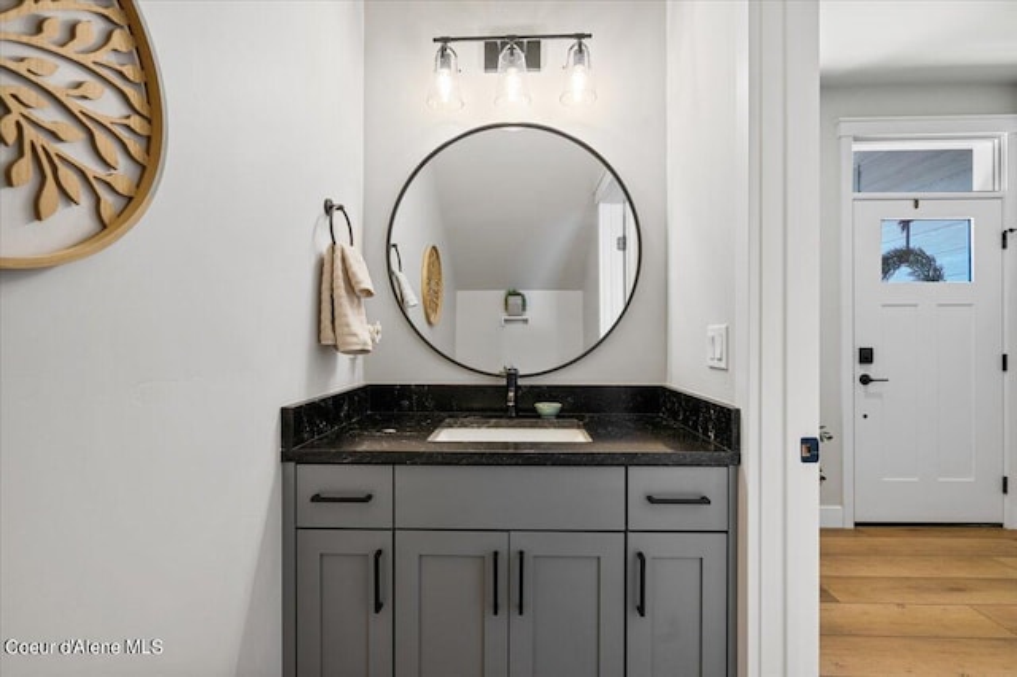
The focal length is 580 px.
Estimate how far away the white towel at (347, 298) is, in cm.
171.1
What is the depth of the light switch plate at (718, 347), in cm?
155.9
